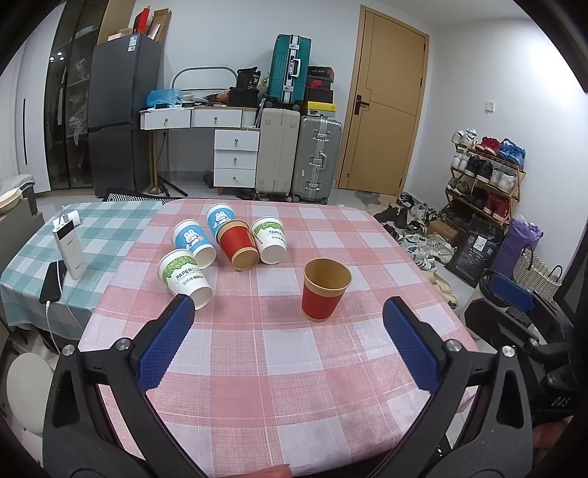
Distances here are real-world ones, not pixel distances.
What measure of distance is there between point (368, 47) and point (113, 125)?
9.274 feet

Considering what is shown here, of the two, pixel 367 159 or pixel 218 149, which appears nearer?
pixel 218 149

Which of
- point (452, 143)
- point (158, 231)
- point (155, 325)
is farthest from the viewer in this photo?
point (452, 143)

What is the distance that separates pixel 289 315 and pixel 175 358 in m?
0.23

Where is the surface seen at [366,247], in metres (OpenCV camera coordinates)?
(0.246, 0.053, 0.675)

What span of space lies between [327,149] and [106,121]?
2.06 meters

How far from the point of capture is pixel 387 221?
2269 millimetres

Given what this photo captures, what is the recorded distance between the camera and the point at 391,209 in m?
2.40

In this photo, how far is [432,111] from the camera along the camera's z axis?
2.33 m

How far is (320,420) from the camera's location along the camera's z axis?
0.23 m

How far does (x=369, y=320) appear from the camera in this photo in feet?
1.37

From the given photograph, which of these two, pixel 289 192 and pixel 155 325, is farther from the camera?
pixel 289 192

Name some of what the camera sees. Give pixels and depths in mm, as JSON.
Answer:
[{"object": "white cup", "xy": [185, 278], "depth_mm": 370}]

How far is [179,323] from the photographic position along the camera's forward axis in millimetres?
94

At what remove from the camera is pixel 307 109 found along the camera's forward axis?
1.81m

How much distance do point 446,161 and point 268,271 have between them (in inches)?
113.08

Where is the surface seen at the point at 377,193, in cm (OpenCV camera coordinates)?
(133.8, -53.9, 313.6)

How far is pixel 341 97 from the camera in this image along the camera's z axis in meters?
2.19
